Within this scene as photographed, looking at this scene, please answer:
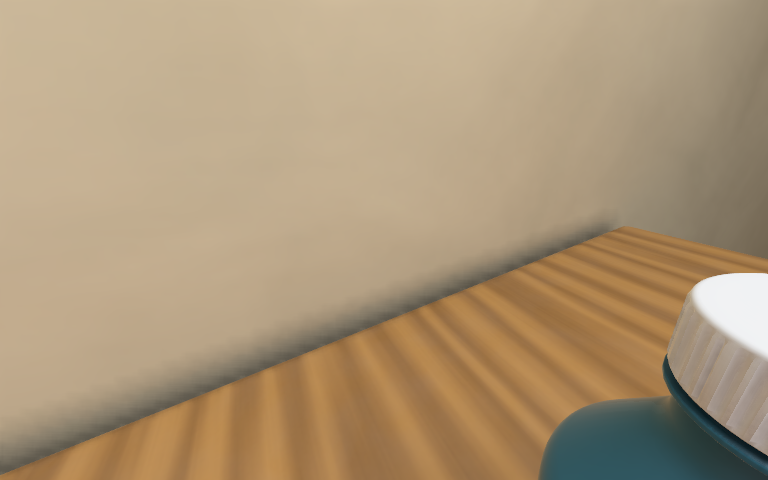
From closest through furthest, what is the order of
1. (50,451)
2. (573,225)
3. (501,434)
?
1. (501,434)
2. (50,451)
3. (573,225)

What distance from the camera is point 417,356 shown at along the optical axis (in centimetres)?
30.2

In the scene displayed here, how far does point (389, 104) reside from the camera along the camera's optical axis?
30.5 centimetres

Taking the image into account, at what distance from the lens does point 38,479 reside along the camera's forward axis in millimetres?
228

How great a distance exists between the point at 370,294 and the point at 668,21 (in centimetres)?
63.8

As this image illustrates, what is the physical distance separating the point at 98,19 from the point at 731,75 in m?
1.020

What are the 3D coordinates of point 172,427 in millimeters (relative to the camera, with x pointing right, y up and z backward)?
(-192, -170, -257)

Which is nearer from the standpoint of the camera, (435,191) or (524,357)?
(524,357)

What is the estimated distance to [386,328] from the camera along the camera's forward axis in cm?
34.8

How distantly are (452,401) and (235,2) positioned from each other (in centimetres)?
37.9

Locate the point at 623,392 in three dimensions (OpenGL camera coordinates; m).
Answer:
(0.205, -0.130, -0.242)

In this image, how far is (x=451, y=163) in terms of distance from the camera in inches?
14.27

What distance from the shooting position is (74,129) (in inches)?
8.29

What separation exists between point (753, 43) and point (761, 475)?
993mm

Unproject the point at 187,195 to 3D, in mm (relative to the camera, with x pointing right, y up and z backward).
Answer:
(-176, 40, -253)

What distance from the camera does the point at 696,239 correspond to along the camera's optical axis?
79.1cm

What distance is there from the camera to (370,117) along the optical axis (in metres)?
0.300

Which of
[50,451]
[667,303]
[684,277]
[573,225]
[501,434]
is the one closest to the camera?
[501,434]

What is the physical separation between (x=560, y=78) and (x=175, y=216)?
499 mm

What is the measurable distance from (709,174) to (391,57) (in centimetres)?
88.8

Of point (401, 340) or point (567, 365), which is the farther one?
point (401, 340)

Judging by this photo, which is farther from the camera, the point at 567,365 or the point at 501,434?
the point at 567,365

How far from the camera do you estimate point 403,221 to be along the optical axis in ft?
1.179
